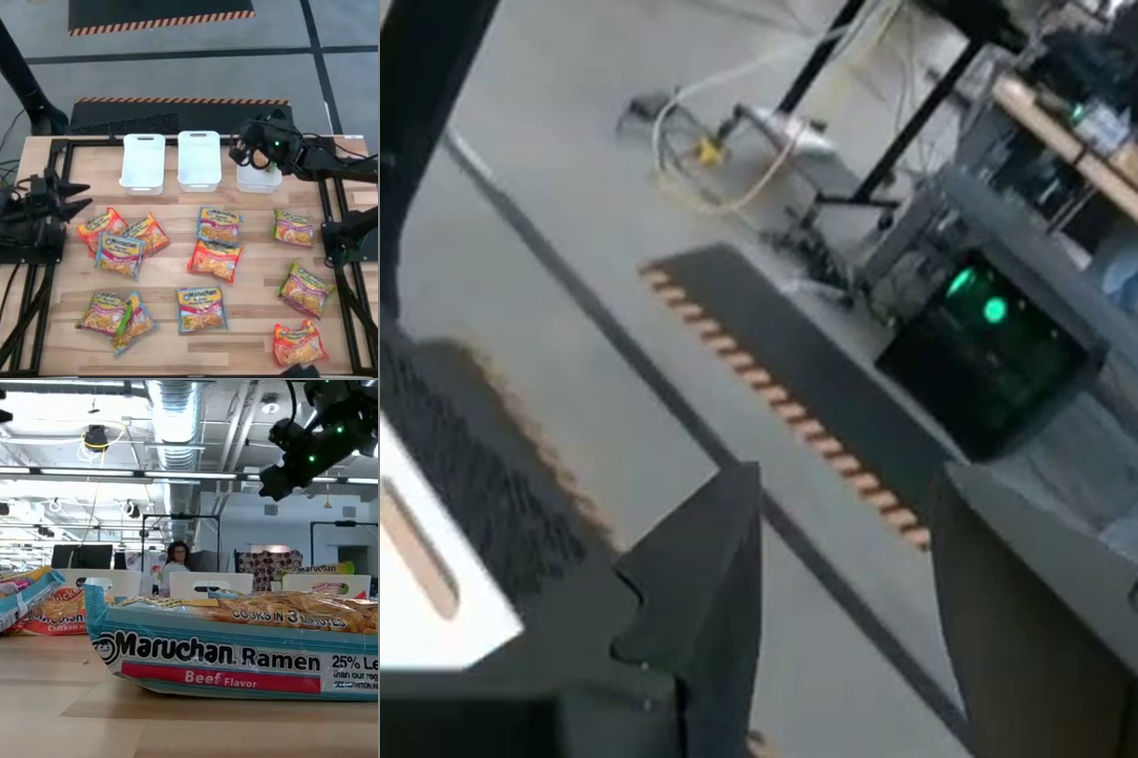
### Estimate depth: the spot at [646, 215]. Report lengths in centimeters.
257 cm.

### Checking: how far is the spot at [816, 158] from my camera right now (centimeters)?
341 cm.

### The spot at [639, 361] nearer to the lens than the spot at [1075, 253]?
Yes.

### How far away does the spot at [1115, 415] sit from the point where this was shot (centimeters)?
268 cm.

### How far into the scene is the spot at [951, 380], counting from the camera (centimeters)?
261 cm.

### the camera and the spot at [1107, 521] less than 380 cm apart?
Yes.

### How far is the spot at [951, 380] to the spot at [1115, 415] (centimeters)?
55 cm.

